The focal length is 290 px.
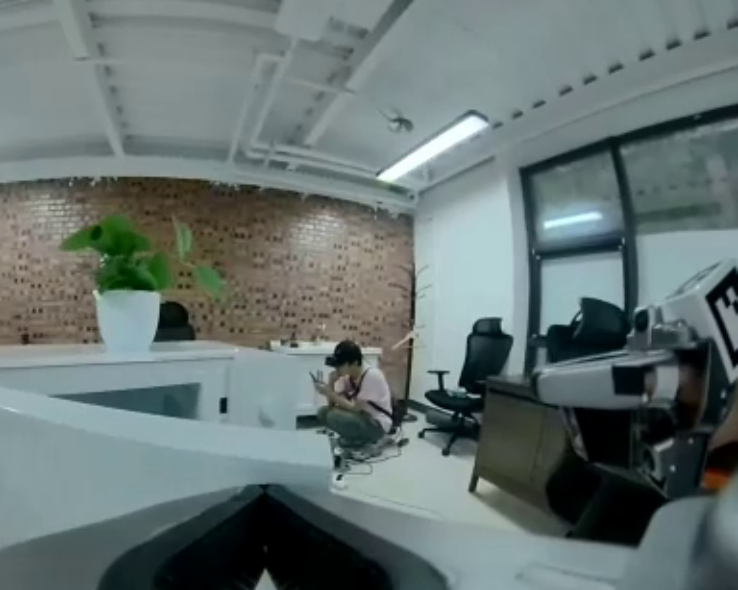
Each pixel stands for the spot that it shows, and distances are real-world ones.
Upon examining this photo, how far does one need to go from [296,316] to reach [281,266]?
542mm

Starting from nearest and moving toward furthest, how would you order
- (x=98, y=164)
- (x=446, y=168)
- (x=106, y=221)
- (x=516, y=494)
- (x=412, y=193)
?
(x=106, y=221) < (x=516, y=494) < (x=98, y=164) < (x=446, y=168) < (x=412, y=193)

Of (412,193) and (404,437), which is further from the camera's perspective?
(412,193)

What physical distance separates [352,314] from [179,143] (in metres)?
2.60

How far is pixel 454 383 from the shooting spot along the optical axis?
10.194 ft

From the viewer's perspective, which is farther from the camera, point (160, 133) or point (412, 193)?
point (412, 193)

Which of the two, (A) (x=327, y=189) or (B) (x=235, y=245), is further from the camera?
(A) (x=327, y=189)

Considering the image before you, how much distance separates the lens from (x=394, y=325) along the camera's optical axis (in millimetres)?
3638

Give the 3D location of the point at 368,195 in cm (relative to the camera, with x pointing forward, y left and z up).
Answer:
(342.2, -1.8, 114.0)

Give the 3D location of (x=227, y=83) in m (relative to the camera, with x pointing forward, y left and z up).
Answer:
(1.931, 0.958, 1.721)

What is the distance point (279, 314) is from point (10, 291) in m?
2.71

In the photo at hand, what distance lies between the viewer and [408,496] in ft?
5.09

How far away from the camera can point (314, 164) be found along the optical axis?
281.0cm

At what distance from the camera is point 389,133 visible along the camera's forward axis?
2.84m

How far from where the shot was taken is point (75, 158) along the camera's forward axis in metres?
1.83

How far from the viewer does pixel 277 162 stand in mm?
2937

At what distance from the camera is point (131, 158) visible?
2.15 metres

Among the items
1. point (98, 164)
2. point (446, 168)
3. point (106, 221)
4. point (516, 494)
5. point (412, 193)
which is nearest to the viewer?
point (106, 221)

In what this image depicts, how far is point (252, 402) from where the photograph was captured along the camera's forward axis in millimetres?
337

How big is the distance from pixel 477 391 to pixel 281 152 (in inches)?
111.06

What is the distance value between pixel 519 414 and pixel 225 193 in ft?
9.85

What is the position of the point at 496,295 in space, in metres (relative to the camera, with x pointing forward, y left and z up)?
(2.847, -1.202, 0.022)

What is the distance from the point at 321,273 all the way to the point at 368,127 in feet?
4.97
